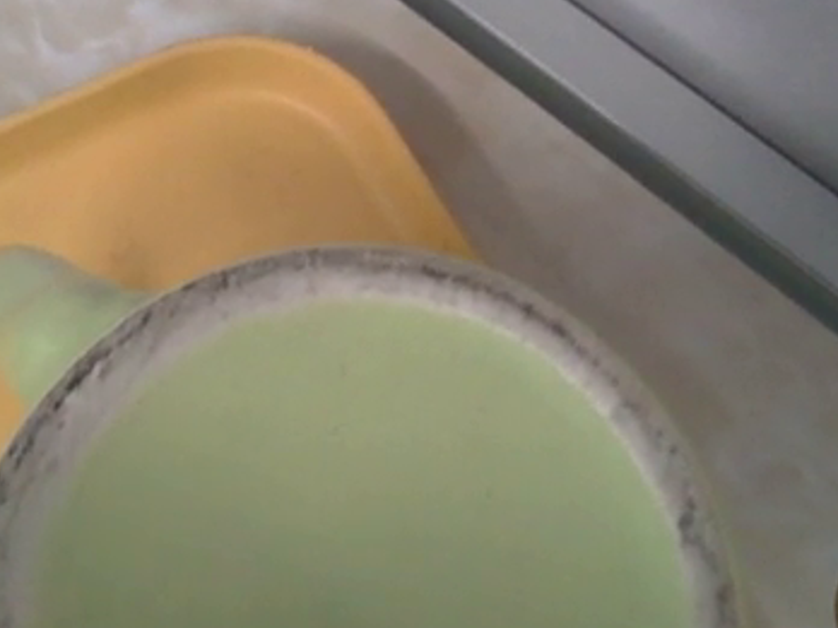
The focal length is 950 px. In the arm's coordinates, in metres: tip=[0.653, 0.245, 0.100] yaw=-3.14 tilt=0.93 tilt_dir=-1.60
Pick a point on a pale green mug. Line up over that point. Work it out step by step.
Pale green mug: pixel (340, 513)
Where the gripper would land: (392, 569)
Error right in the image ~ -0.005 m
Error up in the image ~ 0.001 m
Image right, in the arm's axes = (cos(yaw), sin(yaw)) = (cos(-3.14), sin(-3.14)) = (-1.000, -0.002)
Image up, in the arm's axes = (-sin(yaw), cos(yaw)) = (0.002, -1.000)
Move = error right * image right + error up * image up = -0.005 * (-1.000, -0.002) + 0.001 * (0.002, -1.000) = (0.005, -0.001) m
Goal = tip + move = (0.653, 0.245) + (0.005, -0.001) = (0.658, 0.244) m
Distance to move = sqrt(0.005**2 + (-0.001)**2) = 0.005 m
Lined up before moving (within 0.02 m)? 0.005 < 0.02, so yes
